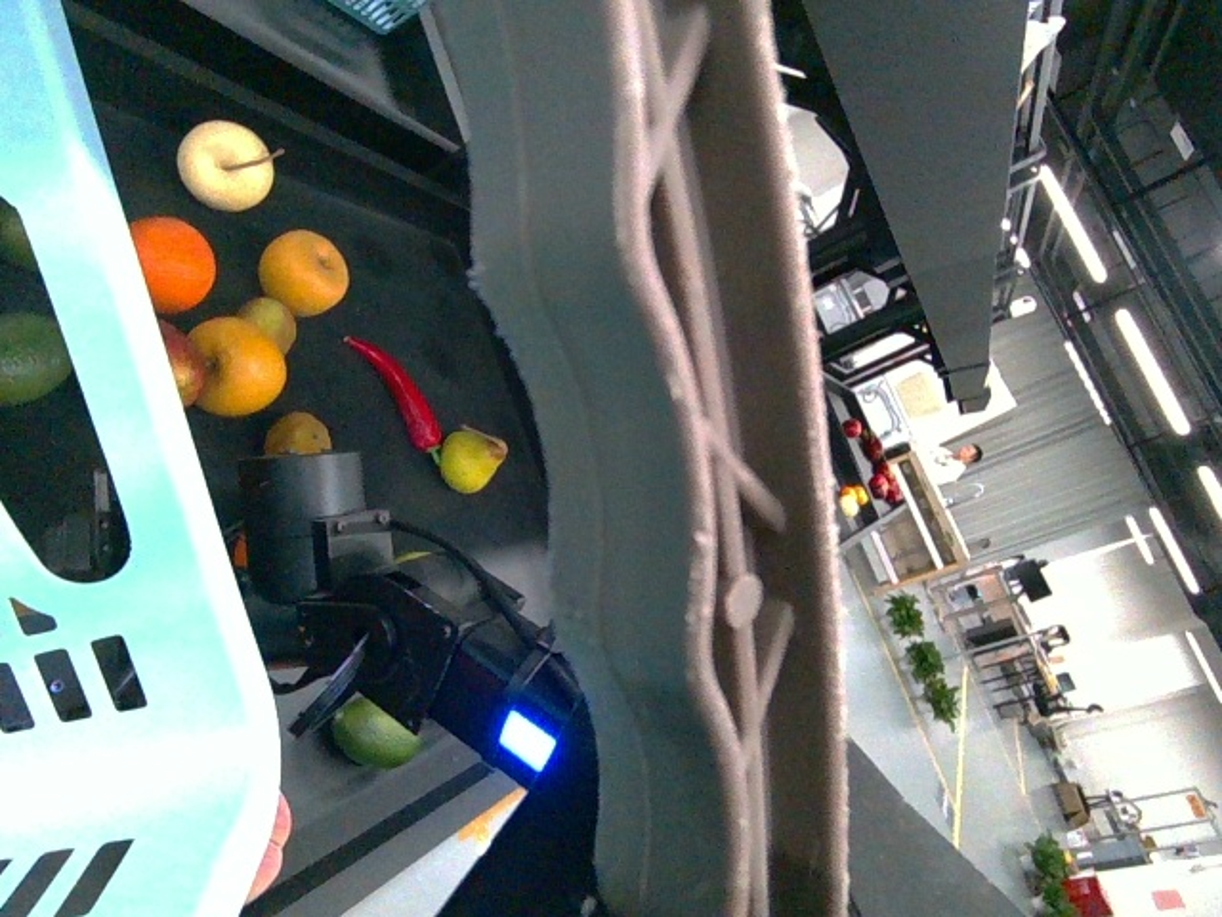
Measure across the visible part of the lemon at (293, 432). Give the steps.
Real span ≈ 5.0 cm
Edge pixels: (268, 432), (329, 432)
Span in pixels = 329 − 268 = 61 px
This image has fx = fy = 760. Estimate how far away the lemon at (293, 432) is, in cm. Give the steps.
Distance = focal length × real span ÷ span in pixels = 760 × 5.0 ÷ 61 = 62.3 cm
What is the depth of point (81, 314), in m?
0.20
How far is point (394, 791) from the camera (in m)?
0.65
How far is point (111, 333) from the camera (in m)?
0.20
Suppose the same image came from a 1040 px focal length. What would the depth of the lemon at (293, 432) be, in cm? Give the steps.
Distance = focal length × real span ÷ span in pixels = 1040 × 5.0 ÷ 61 = 85.2 cm
